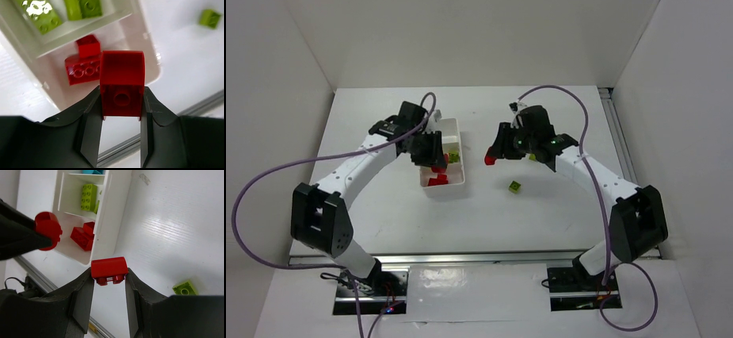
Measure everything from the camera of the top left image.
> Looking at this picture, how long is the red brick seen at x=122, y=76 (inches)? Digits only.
2.1
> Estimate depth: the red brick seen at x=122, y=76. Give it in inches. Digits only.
4.7
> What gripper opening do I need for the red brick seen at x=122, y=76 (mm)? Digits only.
32
